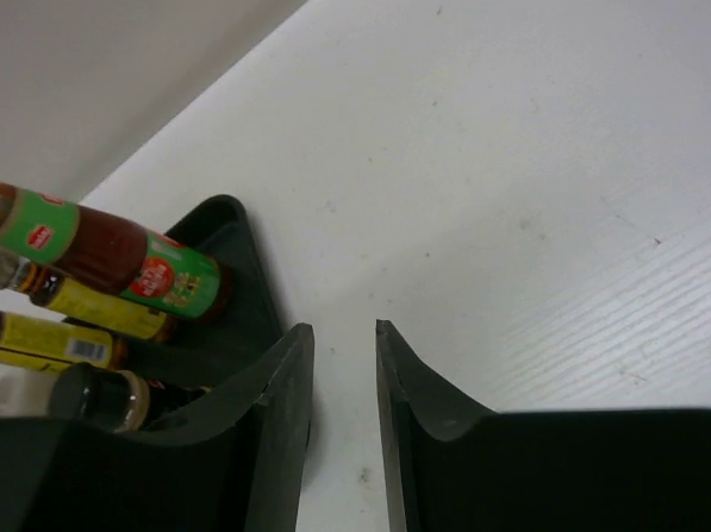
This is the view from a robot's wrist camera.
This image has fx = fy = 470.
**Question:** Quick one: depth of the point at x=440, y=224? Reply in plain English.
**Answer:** About 29.9 centimetres from the camera.

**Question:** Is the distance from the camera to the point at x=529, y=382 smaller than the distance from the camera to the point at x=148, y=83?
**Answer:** Yes

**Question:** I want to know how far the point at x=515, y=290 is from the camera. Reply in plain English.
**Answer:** Roughly 25.9 centimetres.

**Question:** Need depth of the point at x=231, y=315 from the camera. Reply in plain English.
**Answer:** The depth is 36.6 centimetres.

